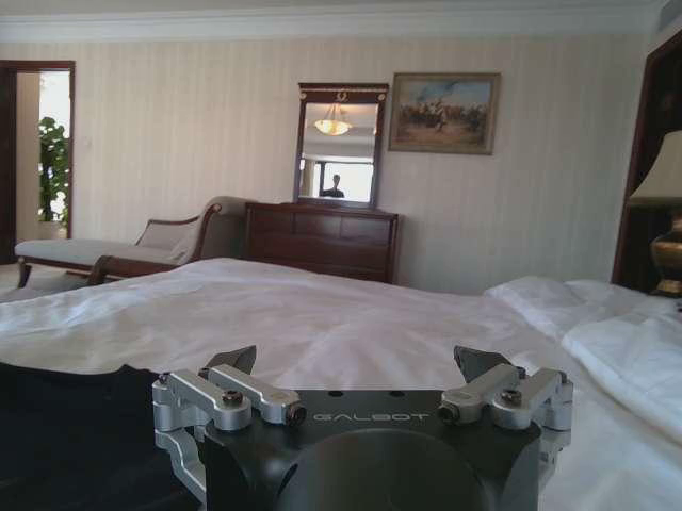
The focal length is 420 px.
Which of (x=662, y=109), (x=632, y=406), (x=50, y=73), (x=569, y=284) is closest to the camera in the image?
(x=632, y=406)

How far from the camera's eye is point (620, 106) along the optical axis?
2.93 m

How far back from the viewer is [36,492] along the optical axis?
32.2 cm

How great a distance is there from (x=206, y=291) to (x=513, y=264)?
8.988ft

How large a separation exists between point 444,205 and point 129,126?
9.797ft

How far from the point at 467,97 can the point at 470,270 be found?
1.33m

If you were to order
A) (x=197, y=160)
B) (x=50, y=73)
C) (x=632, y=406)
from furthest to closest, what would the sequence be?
(x=50, y=73) → (x=197, y=160) → (x=632, y=406)

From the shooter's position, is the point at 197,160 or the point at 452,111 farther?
the point at 197,160

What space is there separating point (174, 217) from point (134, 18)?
1853mm

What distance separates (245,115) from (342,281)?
2.73 meters

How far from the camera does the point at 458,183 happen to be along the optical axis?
10.610 ft

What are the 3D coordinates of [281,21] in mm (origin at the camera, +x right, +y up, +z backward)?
(-452, 1987, -3463)

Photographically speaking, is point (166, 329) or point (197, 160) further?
point (197, 160)

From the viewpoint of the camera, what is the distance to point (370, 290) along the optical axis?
1.27 metres

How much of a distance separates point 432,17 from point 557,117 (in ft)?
4.00

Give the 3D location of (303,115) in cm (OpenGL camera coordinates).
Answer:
(-27.0, 118.5, -343.6)

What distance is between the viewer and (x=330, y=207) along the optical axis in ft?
10.22

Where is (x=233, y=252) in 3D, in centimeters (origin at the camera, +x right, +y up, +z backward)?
(-83.5, 5.0, -341.8)

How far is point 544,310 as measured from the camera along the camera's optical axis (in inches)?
39.71

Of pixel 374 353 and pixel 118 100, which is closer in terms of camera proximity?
pixel 374 353

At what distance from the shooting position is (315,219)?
3.03m

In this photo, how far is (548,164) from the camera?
3071 millimetres

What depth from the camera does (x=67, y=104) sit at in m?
4.26
